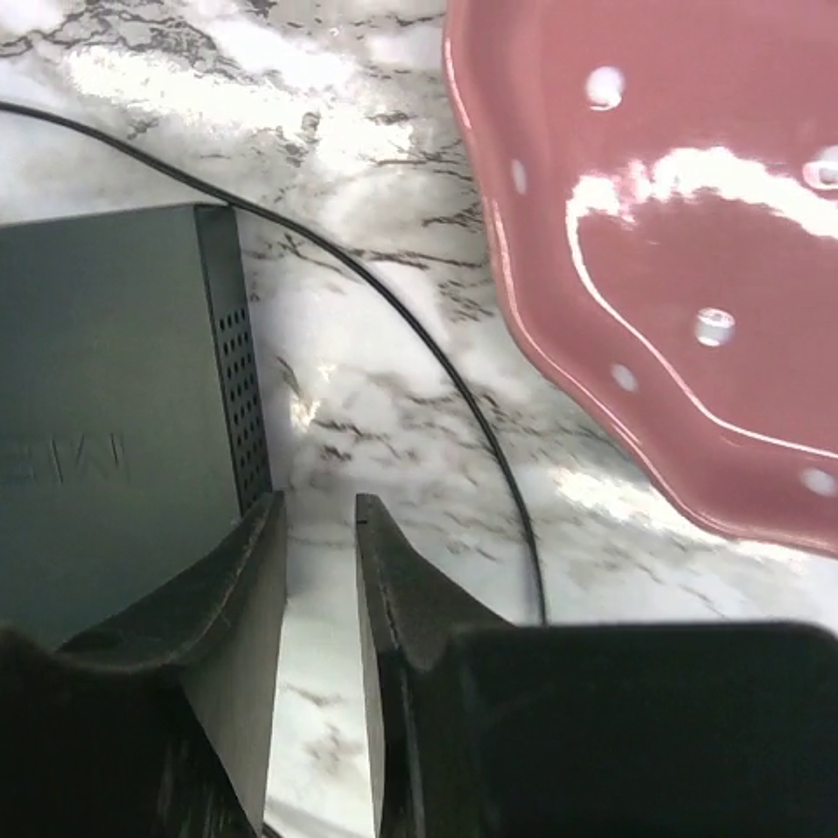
The arm's lateral step to align the jaws with the pink dotted plate at x=685, y=161 is 6.9 cm to the right.
Along the tool axis, the pink dotted plate at x=685, y=161 sits beyond the tool tip by 3.7 cm.
